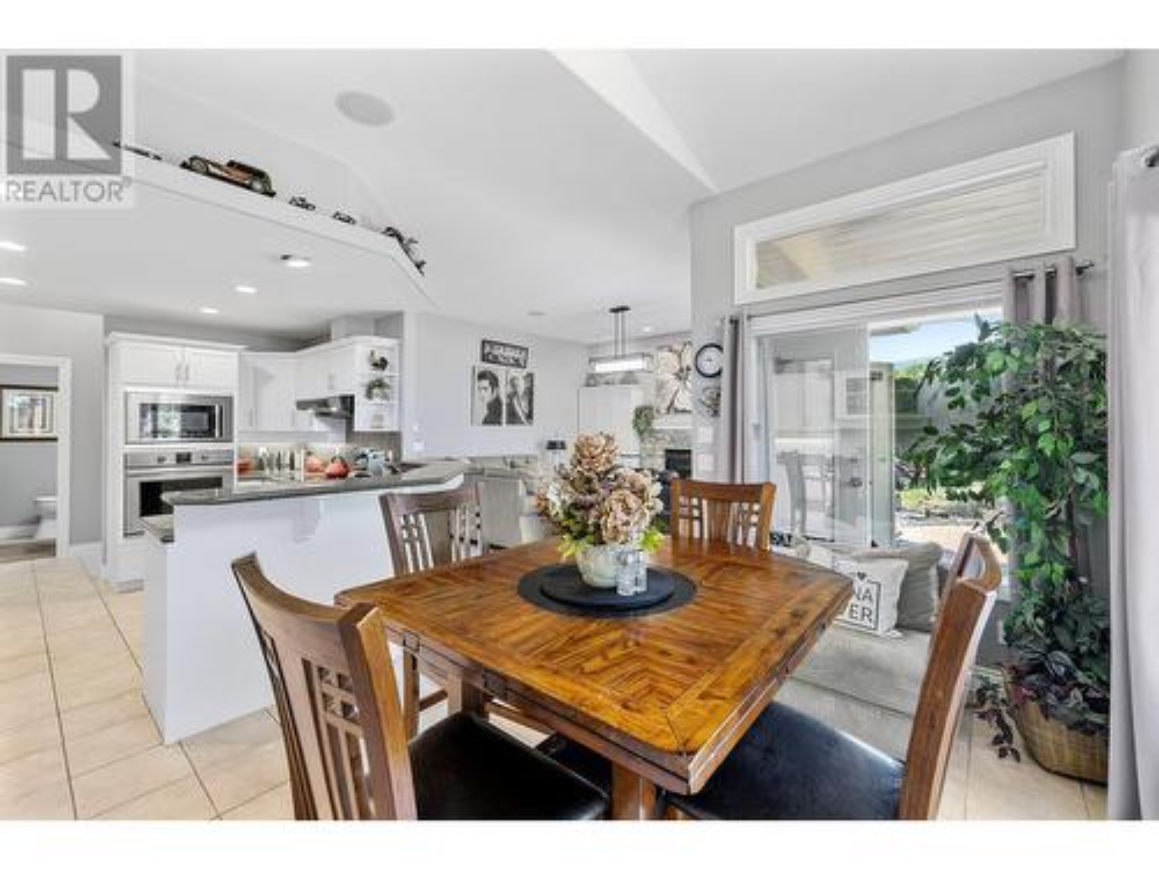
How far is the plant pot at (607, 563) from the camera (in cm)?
146.0
